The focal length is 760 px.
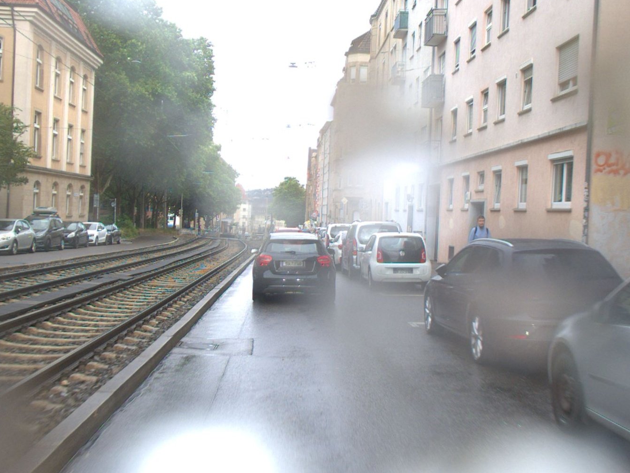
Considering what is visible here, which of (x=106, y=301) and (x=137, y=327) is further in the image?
(x=106, y=301)

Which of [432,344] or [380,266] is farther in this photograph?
[380,266]

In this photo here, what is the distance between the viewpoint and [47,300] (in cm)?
1412

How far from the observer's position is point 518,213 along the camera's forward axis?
74.4 ft

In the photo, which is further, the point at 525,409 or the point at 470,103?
the point at 470,103

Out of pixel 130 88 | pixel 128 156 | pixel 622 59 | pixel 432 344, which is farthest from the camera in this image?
pixel 128 156

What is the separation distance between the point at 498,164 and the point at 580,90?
6856 mm

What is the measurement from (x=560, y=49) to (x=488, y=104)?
650 cm

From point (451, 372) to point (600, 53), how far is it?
11447 mm

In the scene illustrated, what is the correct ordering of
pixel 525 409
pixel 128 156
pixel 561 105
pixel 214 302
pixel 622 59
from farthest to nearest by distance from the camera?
pixel 128 156 > pixel 561 105 > pixel 622 59 > pixel 214 302 > pixel 525 409

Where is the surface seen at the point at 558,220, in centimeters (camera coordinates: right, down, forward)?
(619, -40, 1943)

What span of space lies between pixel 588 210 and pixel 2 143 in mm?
28266

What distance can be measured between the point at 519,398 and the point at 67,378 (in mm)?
4703

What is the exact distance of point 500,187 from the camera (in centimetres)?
2542

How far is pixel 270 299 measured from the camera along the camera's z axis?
15.7 m

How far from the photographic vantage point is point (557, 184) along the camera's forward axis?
2001 centimetres

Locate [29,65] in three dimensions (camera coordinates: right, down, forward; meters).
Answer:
(-17.68, -10.05, 46.84)

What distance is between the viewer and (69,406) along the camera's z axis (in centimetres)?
641

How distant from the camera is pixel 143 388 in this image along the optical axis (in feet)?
24.0

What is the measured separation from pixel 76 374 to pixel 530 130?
56.1ft

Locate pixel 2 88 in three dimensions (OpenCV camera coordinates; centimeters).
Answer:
(-1935, -876, 4682)

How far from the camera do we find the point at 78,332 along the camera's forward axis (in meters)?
11.1

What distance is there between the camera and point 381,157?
54.8m
